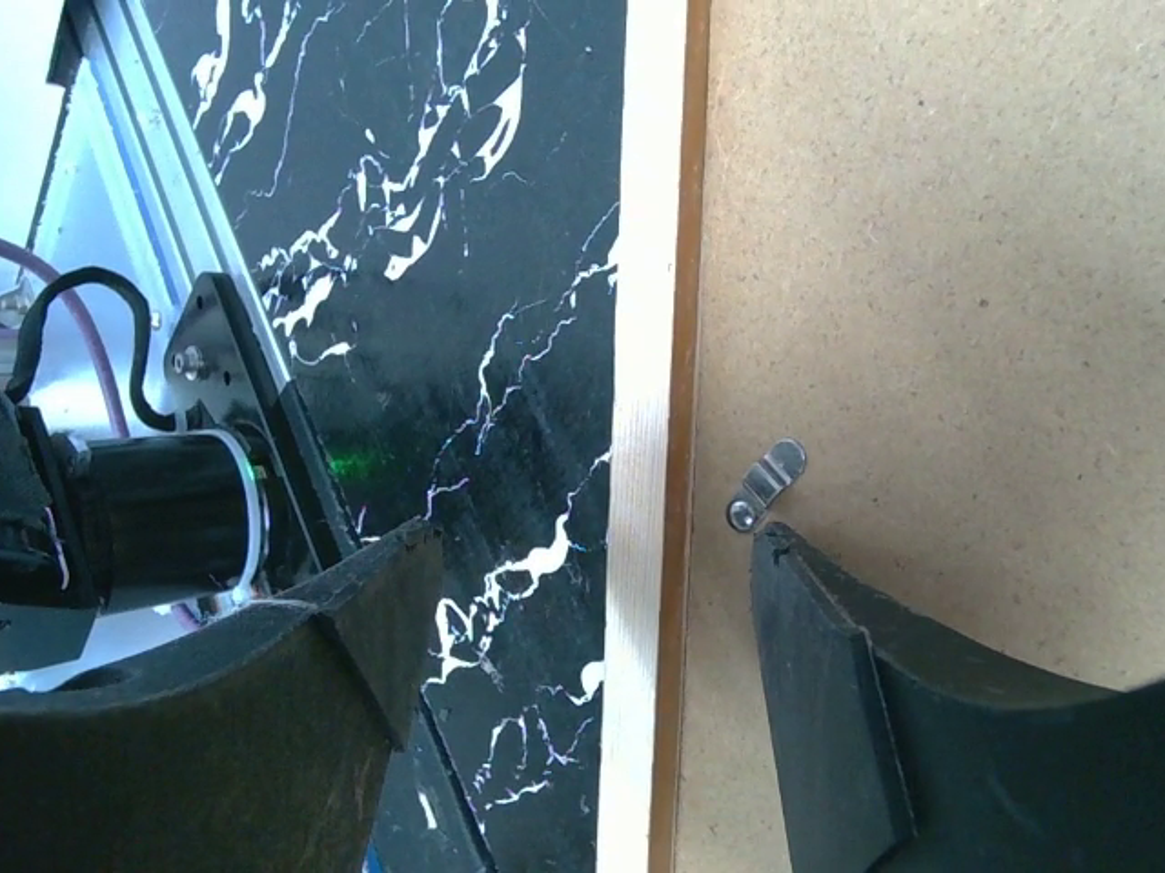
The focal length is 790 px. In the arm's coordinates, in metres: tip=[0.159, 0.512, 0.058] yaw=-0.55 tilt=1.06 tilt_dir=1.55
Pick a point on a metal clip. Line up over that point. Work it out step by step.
Metal clip: pixel (763, 488)
Where the gripper would land: (660, 526)
Error right in the image: about 0.023 m
Error up in the image: about 0.009 m
Image right, in the arm's axes = (cos(yaw), sin(yaw)) = (cos(-0.55), sin(-0.55)) = (0.853, -0.523)
Image up, in the arm's axes = (-sin(yaw), cos(yaw)) = (0.523, 0.853)
Move = error right * image right + error up * image up = 0.023 * (0.853, -0.523) + 0.009 * (0.523, 0.853) = (0.024, -0.004) m
Target = tip + move = (0.159, 0.512) + (0.024, -0.004) = (0.183, 0.508) m
Length of the move = sqrt(0.024^2 + (-0.004)^2) = 0.024 m
Lined up to begin with (within 0.02 m)? 0.024 >= 0.02, so no
